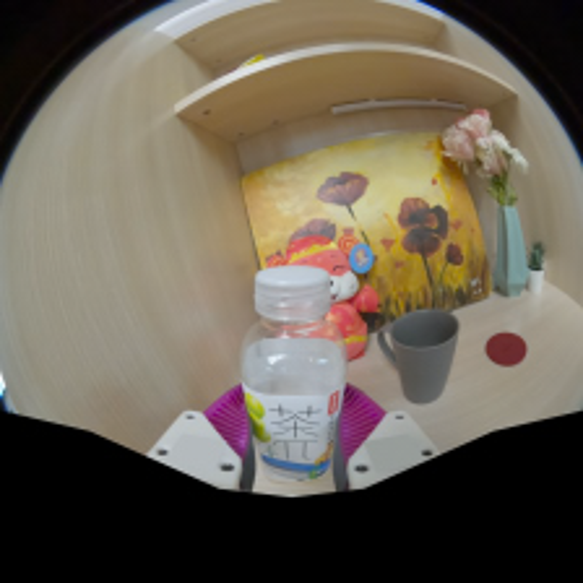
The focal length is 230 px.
- What's the camera depth reading for the spot at (x=186, y=149)?
(A) 56.0 cm
(B) 27.6 cm
- (B) 27.6 cm
- From where the camera stands, is the spot at (x=295, y=149) or the spot at (x=420, y=339) closer?
(A) the spot at (x=295, y=149)
(B) the spot at (x=420, y=339)
- (B) the spot at (x=420, y=339)
- Length of the straight line joining the spot at (x=295, y=149) and the spot at (x=420, y=339)?
(A) 46.8 cm
(B) 27.4 cm
- (A) 46.8 cm
- i need the depth for the spot at (x=404, y=318)
(A) 17.7 cm
(B) 26.8 cm
- (B) 26.8 cm
